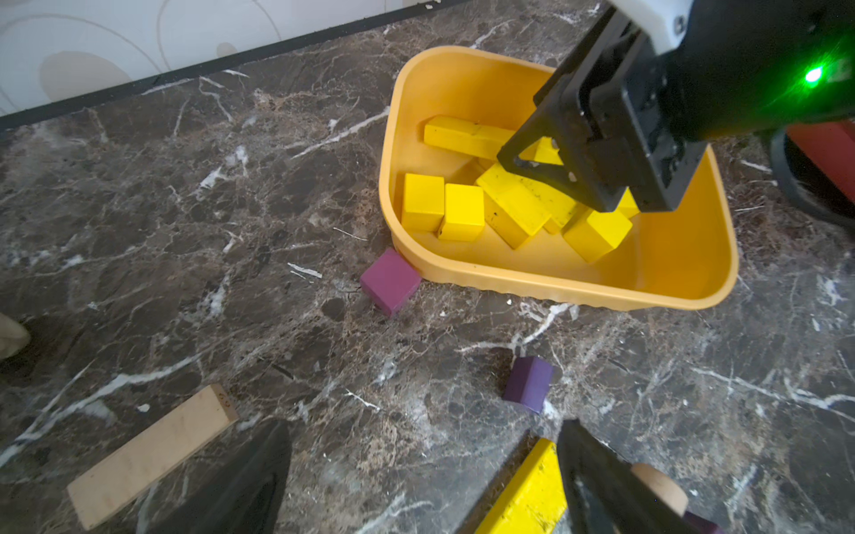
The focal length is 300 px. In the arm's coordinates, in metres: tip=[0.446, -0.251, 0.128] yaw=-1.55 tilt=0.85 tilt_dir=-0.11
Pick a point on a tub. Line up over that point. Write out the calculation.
Tub: pixel (577, 288)
Where the gripper would land: (398, 410)
Offset right in the image ≈ 0.097 m
Offset up in the image ≈ 0.064 m
Image right, in the arm's axes = (cos(yaw), sin(yaw)) = (cos(-1.55), sin(-1.55)) = (0.021, -1.000)
Image up, in the arm's axes = (-sin(yaw), cos(yaw)) = (1.000, 0.021)
Move = offset right × image right + offset up × image up = 0.097 × (0.021, -1.000) + 0.064 × (1.000, 0.021) = (0.066, -0.096) m
Target = tip + move = (0.446, -0.251) + (0.066, -0.096) = (0.512, -0.347) m
Distance to move = √(0.066² + (-0.096)²) = 0.116 m
Lined up before the move (within 0.02 m)? 0.116 ≥ 0.02, so no
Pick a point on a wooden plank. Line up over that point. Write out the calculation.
Wooden plank: pixel (152, 455)
Where the gripper would land: (398, 410)
Offset right in the image ≈ -0.134 m
Offset up in the image ≈ -0.018 m
Image right, in the arm's axes = (cos(yaw), sin(yaw)) = (cos(-1.55), sin(-1.55)) = (0.021, -1.000)
Image up, in the arm's axes = (-sin(yaw), cos(yaw)) = (1.000, 0.021)
Move = offset right × image right + offset up × image up = -0.134 × (0.021, -1.000) + (-0.018) × (1.000, 0.021) = (-0.021, 0.134) m
Target = tip + move = (0.446, -0.251) + (-0.021, 0.134) = (0.425, -0.117) m
Distance to move = √((-0.021)² + 0.134²) = 0.136 m
Lined up before the move (within 0.02 m)? 0.136 ≥ 0.02, so no
